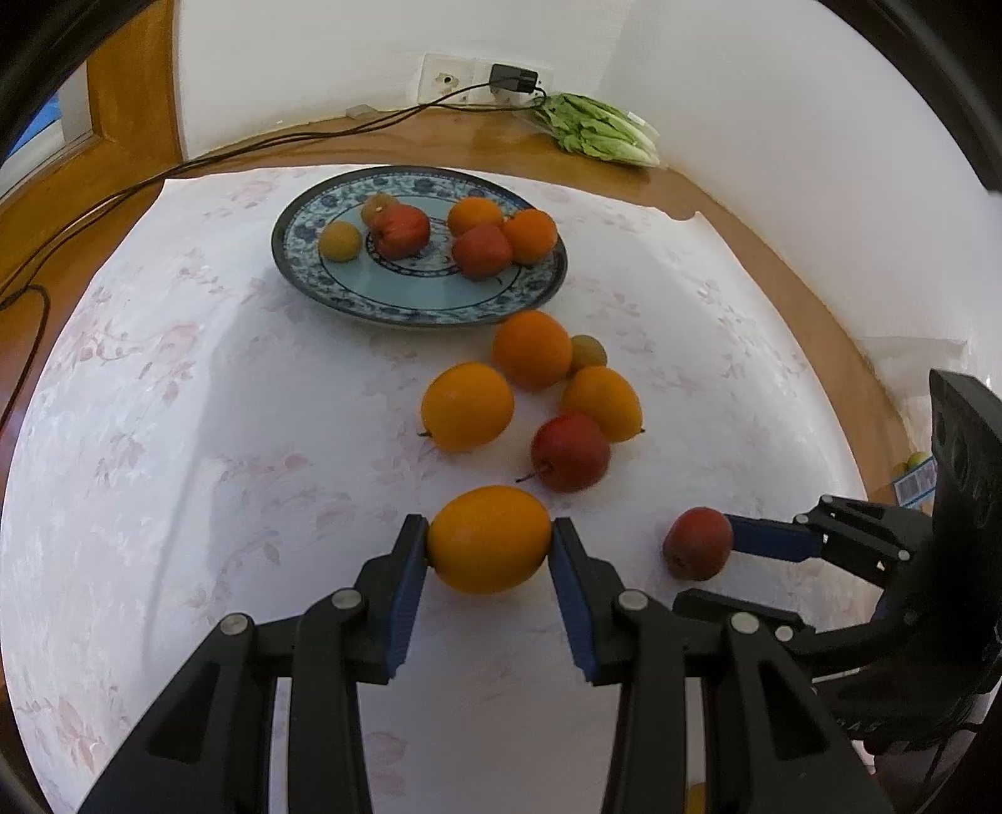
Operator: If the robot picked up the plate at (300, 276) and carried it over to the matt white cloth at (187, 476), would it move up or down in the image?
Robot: down
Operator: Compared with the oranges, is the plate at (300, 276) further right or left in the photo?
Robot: left
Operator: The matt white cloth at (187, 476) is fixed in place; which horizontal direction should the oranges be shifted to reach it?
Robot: left
